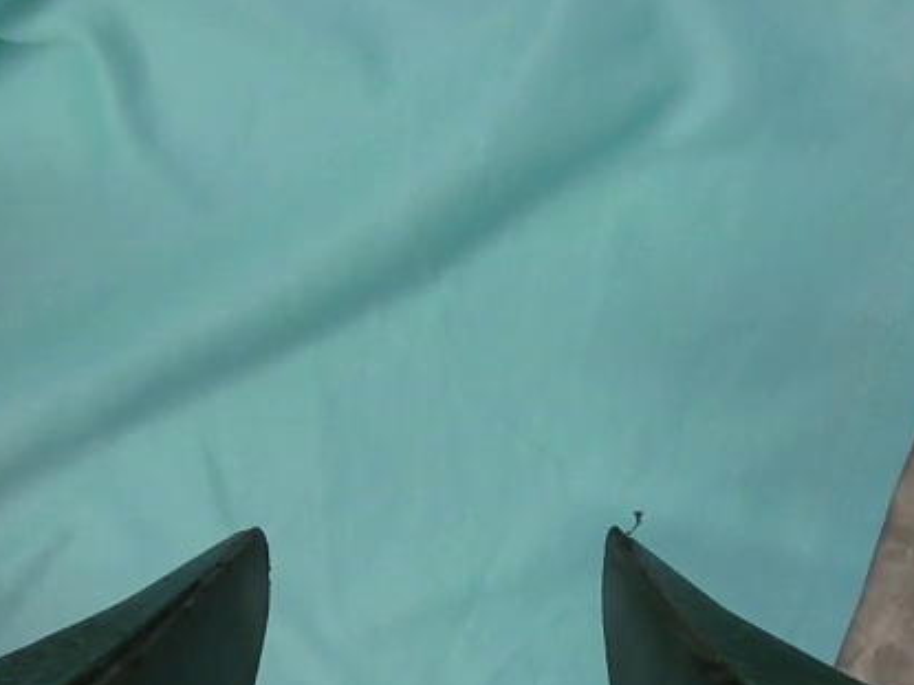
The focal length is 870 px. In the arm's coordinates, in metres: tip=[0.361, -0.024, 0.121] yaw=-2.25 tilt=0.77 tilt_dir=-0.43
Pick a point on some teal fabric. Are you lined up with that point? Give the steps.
Teal fabric: pixel (423, 252)
Spot straight below the gripper: (534, 463)
Offset right in the image: about -0.033 m
Offset up in the image: about 0.061 m
Image right, in the arm's axes = (cos(yaw), sin(yaw)) = (cos(-2.25), sin(-2.25)) = (-0.628, -0.778)
Image up, in the arm's axes = (-sin(yaw), cos(yaw)) = (0.778, -0.628)
Move = offset right * image right + offset up * image up = -0.033 * (-0.628, -0.778) + 0.061 * (0.778, -0.628) = (0.068, -0.013) m
Target = tip + move = (0.361, -0.024) + (0.068, -0.013) = (0.429, -0.037) m
Length of the move = sqrt(0.068^2 + (-0.013)^2) = 0.069 m
Lined up (within 0.02 m)? 0.069 >= 0.02, so no
